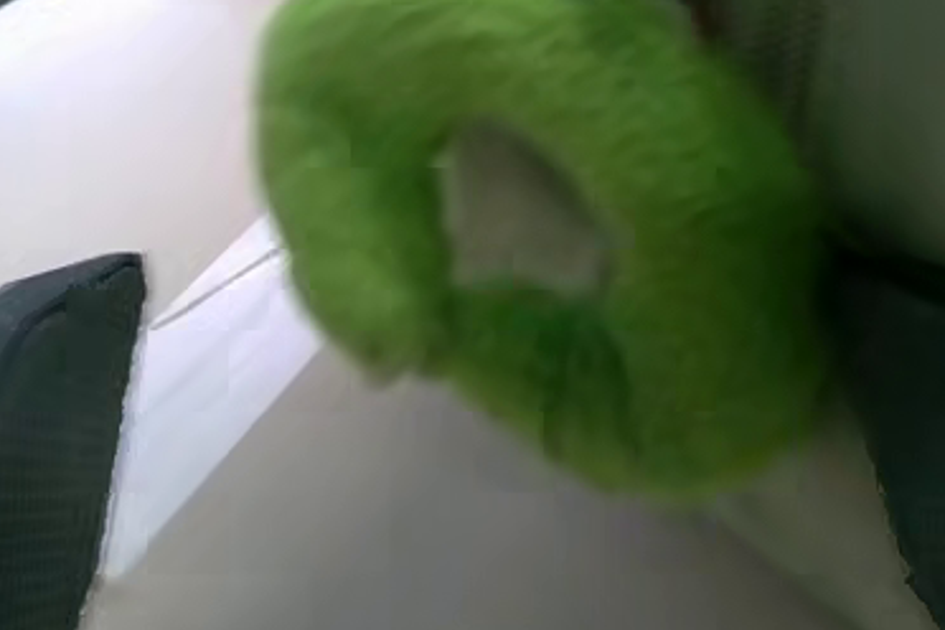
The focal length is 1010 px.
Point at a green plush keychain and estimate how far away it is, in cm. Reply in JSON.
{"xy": [664, 379], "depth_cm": 9.7}
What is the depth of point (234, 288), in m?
0.246
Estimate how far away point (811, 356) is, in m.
0.096
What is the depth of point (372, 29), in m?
0.105
